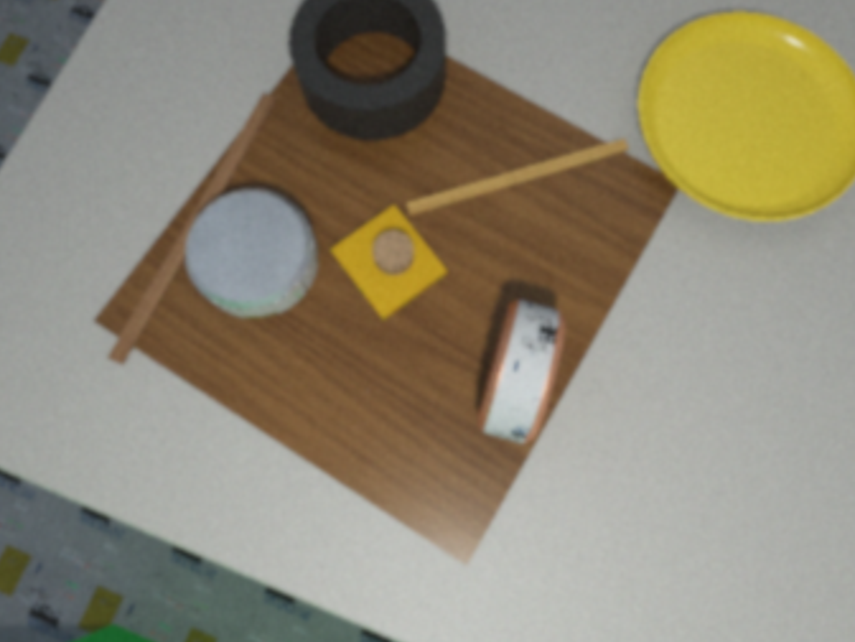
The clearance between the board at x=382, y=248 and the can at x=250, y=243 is 0.9 centimetres.
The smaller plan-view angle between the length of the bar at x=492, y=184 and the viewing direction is 75°.
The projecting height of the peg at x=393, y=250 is 1.4 centimetres.
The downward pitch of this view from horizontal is 77°.
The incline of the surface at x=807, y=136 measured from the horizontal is 0°.
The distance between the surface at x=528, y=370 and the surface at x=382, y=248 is 14.4 centimetres.
